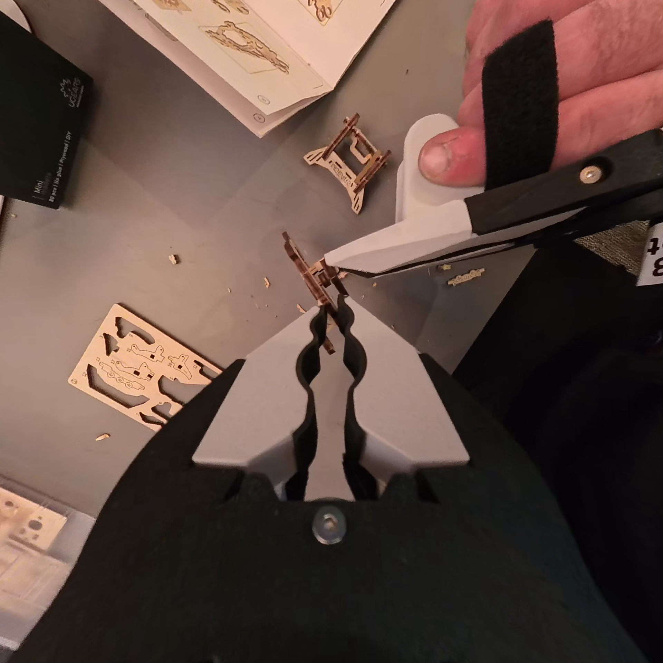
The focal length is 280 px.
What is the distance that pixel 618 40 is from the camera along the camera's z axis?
0.281 ft

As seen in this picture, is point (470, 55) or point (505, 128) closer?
point (505, 128)

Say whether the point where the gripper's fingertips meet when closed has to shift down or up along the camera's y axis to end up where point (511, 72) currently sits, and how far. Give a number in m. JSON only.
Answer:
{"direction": "up", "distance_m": 0.071}

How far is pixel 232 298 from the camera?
0.239 meters

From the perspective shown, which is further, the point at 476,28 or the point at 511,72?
the point at 476,28

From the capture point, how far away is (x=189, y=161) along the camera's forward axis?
0.210 meters

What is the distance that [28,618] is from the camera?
0.211 m

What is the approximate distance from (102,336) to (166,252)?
0.093 metres

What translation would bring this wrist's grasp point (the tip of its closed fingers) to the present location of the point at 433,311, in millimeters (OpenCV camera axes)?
(92, -2, 99)

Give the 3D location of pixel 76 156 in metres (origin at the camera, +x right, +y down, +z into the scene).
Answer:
(-0.189, -0.129, 0.206)

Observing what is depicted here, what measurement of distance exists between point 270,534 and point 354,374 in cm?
6.4

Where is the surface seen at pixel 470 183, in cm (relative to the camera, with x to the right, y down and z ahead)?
(5.7, -6.0, 11.4)

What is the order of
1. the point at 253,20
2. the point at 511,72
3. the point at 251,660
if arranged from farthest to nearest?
the point at 253,20 > the point at 511,72 > the point at 251,660

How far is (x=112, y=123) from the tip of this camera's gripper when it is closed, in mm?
214

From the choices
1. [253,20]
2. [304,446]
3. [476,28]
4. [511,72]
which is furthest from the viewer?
[253,20]

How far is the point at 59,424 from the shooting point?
0.263m

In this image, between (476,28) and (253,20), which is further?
(253,20)

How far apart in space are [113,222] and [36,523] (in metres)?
0.295

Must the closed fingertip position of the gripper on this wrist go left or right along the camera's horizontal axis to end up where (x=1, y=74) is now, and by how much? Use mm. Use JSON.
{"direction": "left", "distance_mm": 179}

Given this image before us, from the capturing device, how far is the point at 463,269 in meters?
0.241

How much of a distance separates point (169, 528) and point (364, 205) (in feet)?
0.747

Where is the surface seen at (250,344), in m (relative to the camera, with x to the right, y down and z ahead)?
(-0.073, 0.011, 0.251)

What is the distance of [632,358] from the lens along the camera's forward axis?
140 mm

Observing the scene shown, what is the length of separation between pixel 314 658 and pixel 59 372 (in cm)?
32.2

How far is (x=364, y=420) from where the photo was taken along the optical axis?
72 mm

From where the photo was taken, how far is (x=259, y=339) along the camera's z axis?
9.85 inches
